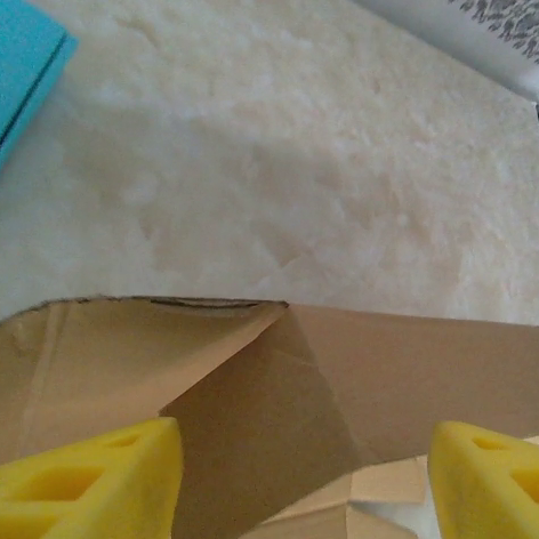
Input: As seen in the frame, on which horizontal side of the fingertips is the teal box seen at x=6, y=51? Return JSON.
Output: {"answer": "left"}
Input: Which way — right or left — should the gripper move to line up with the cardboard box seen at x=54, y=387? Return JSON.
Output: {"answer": "left"}
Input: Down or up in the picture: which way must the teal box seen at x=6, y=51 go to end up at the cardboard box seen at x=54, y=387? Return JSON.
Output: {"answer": "down"}
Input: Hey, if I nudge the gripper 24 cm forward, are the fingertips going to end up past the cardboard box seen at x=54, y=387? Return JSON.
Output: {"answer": true}
